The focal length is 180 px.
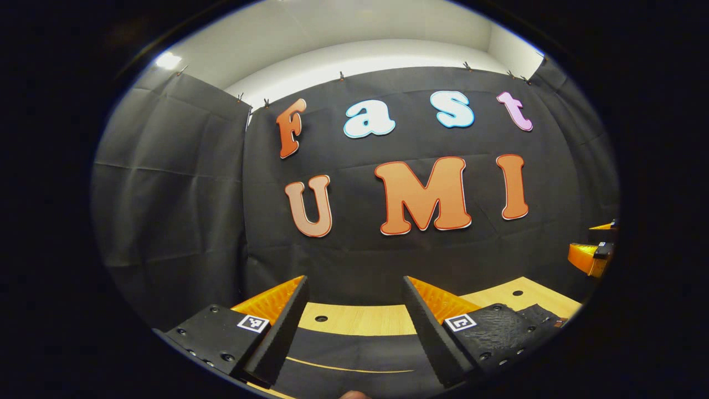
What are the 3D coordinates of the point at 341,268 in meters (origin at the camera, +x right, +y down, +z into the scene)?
(-0.055, 0.337, 0.760)

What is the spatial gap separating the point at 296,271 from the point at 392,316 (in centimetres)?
55.8

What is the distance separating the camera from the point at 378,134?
688 mm

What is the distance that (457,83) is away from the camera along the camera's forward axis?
54.4 cm

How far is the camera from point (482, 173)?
53.4cm

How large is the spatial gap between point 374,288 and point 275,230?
1.989 ft

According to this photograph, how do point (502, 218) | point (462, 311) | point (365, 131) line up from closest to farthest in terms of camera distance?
point (462, 311), point (502, 218), point (365, 131)

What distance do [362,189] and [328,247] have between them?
1.096 ft

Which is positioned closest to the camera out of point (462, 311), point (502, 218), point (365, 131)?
point (462, 311)

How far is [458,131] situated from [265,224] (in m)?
1.078

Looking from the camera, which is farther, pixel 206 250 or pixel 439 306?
pixel 206 250

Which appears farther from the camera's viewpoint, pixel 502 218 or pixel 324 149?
pixel 324 149

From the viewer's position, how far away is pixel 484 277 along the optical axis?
1.671 feet

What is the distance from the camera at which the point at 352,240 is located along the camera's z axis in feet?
2.426

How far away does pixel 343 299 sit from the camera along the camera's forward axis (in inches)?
29.72

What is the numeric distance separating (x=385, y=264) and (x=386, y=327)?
308 mm

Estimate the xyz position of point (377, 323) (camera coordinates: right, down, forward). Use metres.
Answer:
(0.097, 0.555, 0.560)

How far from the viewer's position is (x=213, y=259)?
68.2 cm

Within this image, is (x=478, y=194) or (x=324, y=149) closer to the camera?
(x=478, y=194)

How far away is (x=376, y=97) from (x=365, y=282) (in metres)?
0.969

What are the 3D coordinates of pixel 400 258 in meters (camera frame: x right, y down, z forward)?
(0.188, 0.248, 0.657)

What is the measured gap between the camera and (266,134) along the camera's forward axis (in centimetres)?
92.6

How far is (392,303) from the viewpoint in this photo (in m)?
0.678
